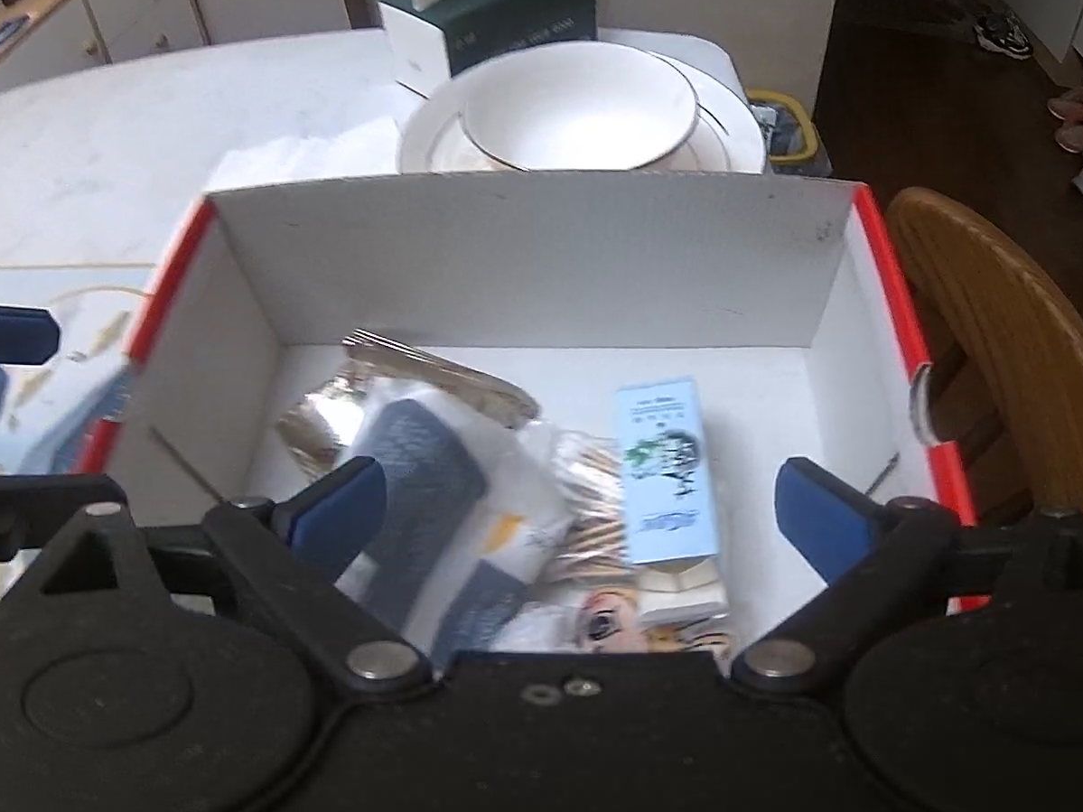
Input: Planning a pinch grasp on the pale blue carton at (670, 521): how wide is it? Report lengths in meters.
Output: 0.030
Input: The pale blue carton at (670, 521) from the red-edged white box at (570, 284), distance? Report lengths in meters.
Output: 0.121
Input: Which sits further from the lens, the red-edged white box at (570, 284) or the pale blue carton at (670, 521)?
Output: red-edged white box
